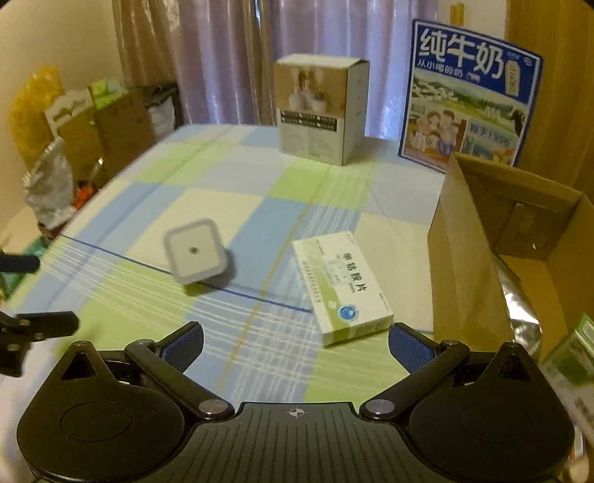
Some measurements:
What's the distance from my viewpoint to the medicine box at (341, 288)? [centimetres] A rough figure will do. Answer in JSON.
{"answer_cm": 27}
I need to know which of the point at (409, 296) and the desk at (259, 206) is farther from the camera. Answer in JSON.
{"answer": "desk at (259, 206)"}
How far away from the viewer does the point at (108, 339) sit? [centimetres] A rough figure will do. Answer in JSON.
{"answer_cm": 25}
